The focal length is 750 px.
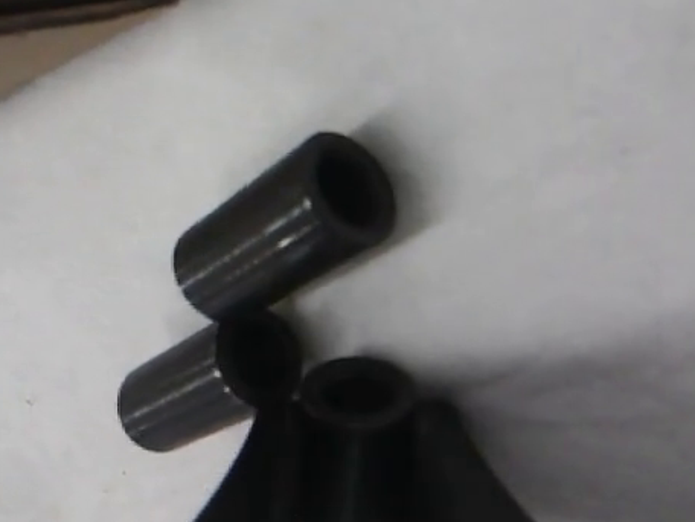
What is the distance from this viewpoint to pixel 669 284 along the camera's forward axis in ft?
0.28

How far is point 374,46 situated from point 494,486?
0.186ft

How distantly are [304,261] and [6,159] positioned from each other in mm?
88

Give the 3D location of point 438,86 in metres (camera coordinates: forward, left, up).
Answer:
(0.093, -0.011, 0.022)

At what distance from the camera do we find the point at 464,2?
8.7 centimetres

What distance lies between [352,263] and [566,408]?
0.04 meters

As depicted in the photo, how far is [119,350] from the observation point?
0.507ft

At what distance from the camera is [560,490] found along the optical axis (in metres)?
0.10

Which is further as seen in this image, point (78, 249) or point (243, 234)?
point (78, 249)

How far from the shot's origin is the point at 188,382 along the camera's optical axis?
115 mm

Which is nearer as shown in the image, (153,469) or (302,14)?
(302,14)

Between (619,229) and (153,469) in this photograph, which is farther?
(153,469)

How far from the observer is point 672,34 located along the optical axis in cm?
7.6

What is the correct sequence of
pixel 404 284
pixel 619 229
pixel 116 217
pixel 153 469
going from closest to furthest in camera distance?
pixel 619 229
pixel 404 284
pixel 116 217
pixel 153 469

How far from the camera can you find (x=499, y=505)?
8.8 cm

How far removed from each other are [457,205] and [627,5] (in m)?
0.03

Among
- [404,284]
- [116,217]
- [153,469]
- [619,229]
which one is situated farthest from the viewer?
[153,469]

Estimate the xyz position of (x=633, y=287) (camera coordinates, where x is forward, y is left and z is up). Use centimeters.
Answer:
(8.9, -3.4, -0.3)

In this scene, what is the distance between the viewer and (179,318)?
139mm

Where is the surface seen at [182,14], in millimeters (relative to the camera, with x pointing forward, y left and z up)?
(113, 25, 37)

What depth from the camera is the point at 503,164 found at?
92 mm

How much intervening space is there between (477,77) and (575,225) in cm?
2.1

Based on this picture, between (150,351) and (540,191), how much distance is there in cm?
8.9
